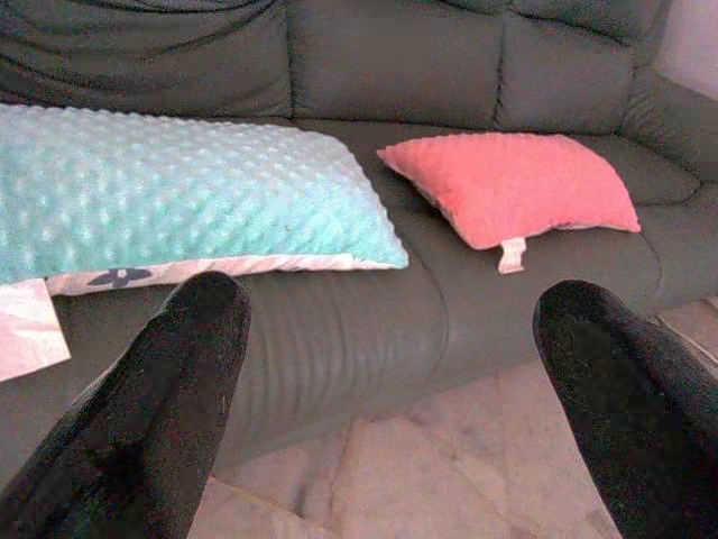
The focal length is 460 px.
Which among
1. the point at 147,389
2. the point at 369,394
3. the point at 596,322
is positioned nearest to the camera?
the point at 147,389

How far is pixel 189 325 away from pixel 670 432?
0.074 meters

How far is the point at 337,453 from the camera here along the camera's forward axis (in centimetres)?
83.4

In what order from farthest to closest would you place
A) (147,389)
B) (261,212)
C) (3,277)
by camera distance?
1. (261,212)
2. (3,277)
3. (147,389)

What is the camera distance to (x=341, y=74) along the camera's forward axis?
0.852 m

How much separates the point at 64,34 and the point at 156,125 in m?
0.271

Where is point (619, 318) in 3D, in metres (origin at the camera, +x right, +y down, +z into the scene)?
(0.046, 0.008, 0.081)

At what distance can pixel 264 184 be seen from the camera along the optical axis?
0.438m

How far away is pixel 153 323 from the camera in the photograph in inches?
3.11

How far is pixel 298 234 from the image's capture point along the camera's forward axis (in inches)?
17.60

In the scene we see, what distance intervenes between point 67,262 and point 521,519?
2.832 ft

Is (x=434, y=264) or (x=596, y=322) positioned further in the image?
(x=434, y=264)

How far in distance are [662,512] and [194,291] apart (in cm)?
8.5

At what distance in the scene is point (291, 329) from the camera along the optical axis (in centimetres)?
45.7

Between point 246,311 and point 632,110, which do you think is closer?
point 246,311

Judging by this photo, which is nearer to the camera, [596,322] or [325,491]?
[596,322]

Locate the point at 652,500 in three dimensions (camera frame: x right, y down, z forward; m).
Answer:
(0.041, 0.033, 0.066)

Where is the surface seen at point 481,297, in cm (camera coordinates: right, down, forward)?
(15.6, 3.3, 60.2)

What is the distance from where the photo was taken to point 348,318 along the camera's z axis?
494mm

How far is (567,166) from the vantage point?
740mm

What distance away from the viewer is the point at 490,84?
3.386ft

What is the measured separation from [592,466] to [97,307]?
398 mm

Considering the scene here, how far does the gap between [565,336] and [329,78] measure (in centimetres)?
85.0
